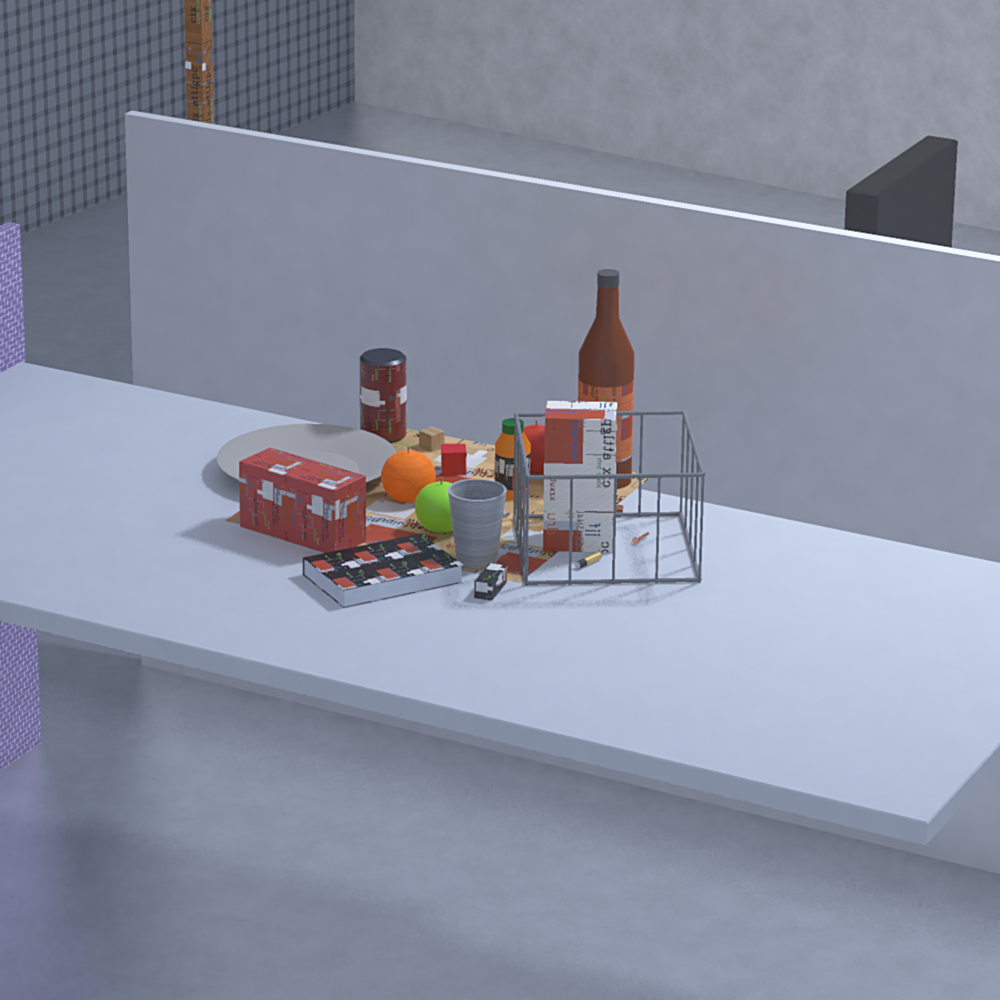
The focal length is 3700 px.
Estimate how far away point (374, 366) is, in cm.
515.3
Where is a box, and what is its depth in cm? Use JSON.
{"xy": [490, 582], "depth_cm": 469.5}
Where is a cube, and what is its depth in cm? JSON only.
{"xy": [431, 438], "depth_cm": 516.4}
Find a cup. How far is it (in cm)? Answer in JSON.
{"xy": [476, 520], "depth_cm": 475.8}
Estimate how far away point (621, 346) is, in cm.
498.2
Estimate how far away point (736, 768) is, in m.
4.271
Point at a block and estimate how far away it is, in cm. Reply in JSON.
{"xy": [453, 459], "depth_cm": 508.3}
